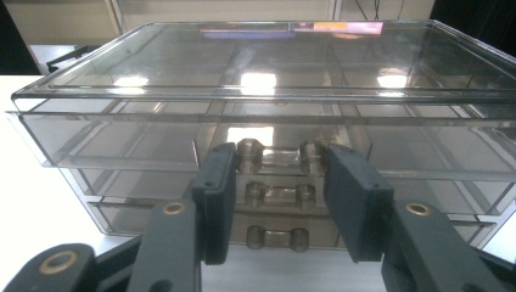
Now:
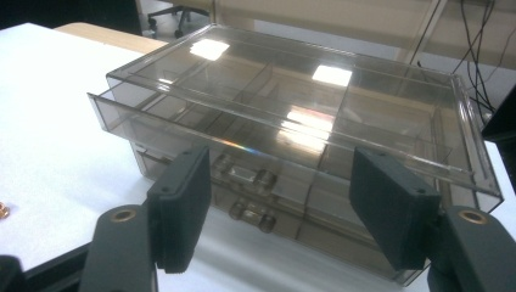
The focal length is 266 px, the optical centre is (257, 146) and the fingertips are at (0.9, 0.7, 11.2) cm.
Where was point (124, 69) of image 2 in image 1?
[43, 84]
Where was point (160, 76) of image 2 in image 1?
[105, 81]
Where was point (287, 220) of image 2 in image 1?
[322, 227]
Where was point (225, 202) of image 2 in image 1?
[239, 232]
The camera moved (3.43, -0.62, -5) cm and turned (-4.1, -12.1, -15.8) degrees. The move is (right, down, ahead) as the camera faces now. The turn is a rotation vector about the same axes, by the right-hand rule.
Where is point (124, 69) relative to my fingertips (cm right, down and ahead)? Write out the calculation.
In image 1: (43, 84)
Lens distortion: small
Corrected for the turn = (43, 84) rotated by (4.1, 12.1, 15.8) degrees = (142, 29)
Disparity in y = 29 - 69 = -40 px
Pixels from centre = 29 - 146 = -117 px
Depth = (focal length · move down - pixels from centre · move ahead) / disparity = (266 · (-0.62) - (-117) · (-5)) / (-40) = (-164.92 - 585) / (-40) = -749.92 / (-40) = 18.7 cm
Right of the camera = (x - centre x) · depth / focal length = (124 - 257) · 18.7 / 266 = -9.3 cm
Down from the camera = (y - centre y) · depth / focal length = (69 - 146) · 18.7 / 266 = -5.4 cm
From the fingertips = (right, down, depth) - fingertips = (-9.3, -5.4, 18.7) - (0.9, 0.7, 11.2) = (-10.2, -6.1, 7.5) cm
Between the fingers? no
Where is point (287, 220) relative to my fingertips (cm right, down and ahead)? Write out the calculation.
In image 1: (322, 227)
Lens distortion: small
Corrected for the turn = (322, 227) rotated by (4.1, 12.1, 15.8) degrees = (359, 235)
Disparity in x = 359 - 287 = 72 px
Pixels from centre = 359 - 257 = 102 px
Depth = (focal length · move right - pixels from centre · move ahead) / disparity = (266 · 3.43 - 102 · (-5)) / 72 = (912.38 - (-510)) / 72 = 1422.38 / 72 = 19.8 cm
Right of the camera = (x - centre x) · depth / focal length = (287 - 257) · 19.8 / 266 = 2.2 cm
Down from the camera = (y - centre y) · depth / focal length = (220 - 146) · 19.8 / 266 = 5.5 cm
From the fingertips = (right, down, depth) - fingertips = (2.2, 5.5, 19.8) - (0.9, 0.7, 11.2) = (1.3, 4.8, 8.6) cm
Between the fingers? no
